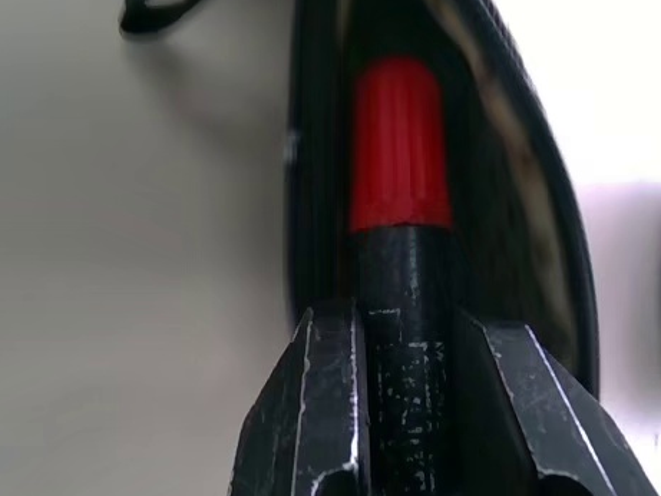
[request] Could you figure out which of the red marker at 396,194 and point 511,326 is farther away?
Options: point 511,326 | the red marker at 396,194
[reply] the red marker at 396,194
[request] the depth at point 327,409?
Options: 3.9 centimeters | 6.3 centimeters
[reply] 6.3 centimeters
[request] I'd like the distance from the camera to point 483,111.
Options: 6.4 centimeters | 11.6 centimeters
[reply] 11.6 centimeters
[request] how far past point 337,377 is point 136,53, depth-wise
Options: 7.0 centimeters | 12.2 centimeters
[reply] 7.0 centimeters
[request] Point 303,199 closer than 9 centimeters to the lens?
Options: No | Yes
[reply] No
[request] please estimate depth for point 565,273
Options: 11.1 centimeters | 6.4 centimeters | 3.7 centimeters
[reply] 11.1 centimeters
